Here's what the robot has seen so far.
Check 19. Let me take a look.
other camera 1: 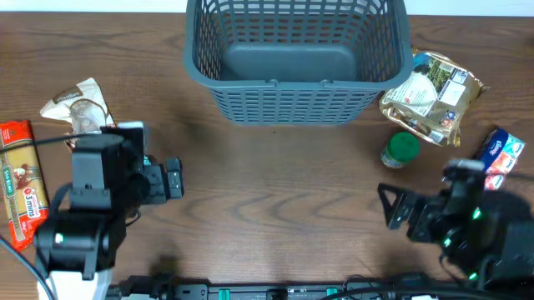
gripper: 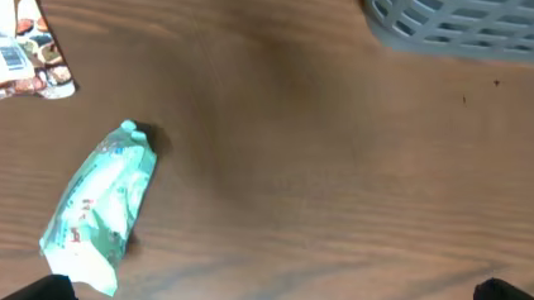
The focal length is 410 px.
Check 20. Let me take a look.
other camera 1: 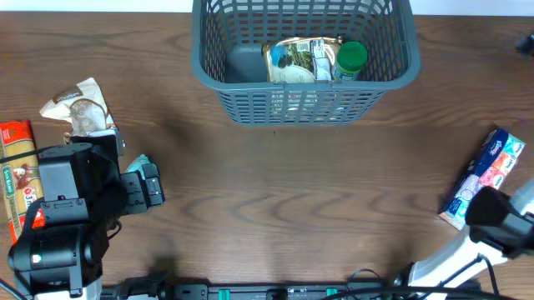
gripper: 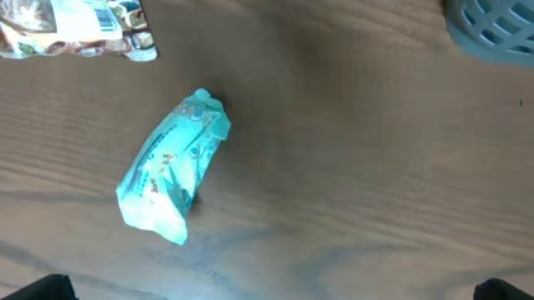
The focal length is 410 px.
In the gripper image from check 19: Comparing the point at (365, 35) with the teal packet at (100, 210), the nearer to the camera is the teal packet at (100, 210).
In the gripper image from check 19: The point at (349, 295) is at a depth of thirty-two centimetres.
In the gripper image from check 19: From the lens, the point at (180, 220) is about thirty-two centimetres away.
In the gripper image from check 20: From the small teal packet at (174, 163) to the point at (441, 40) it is twenty-seven centimetres.
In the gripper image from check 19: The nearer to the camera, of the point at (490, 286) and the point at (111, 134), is the point at (490, 286).
